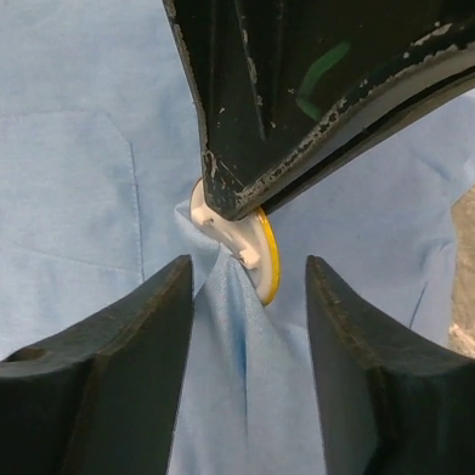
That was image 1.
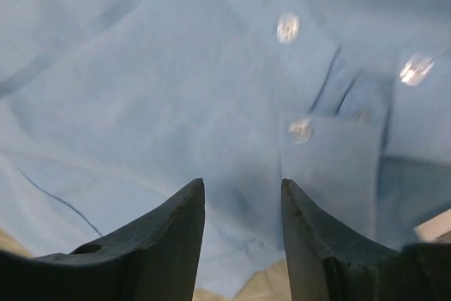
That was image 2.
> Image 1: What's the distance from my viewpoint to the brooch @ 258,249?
I'd estimate 13.2 centimetres.
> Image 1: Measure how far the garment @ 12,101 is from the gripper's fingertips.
The gap is 16.9 centimetres.
